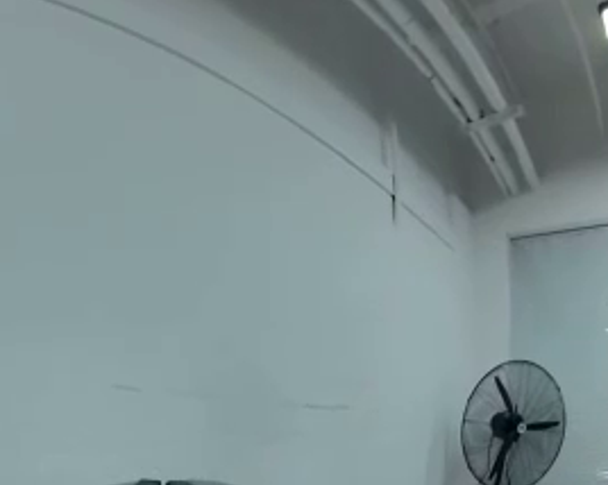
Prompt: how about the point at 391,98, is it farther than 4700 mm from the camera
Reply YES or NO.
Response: NO

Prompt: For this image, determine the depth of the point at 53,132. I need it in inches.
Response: 28.6 in

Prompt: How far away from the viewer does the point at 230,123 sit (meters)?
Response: 1.216 m

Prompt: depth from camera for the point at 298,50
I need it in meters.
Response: 1.696 m

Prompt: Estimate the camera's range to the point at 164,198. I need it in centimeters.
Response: 94.0 cm

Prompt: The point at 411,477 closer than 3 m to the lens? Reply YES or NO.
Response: YES

